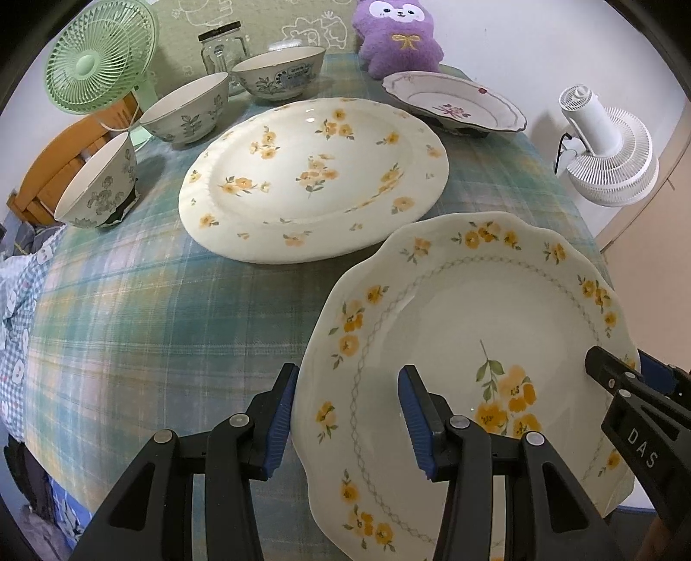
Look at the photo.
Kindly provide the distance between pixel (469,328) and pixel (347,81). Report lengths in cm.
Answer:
39.0 cm.
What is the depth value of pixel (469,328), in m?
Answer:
0.140 m.
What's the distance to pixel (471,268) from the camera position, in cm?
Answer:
14.5 cm.
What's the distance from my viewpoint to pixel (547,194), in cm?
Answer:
19.4 cm.
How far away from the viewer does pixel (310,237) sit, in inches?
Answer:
5.3 in.
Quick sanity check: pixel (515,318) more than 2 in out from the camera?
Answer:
Yes.
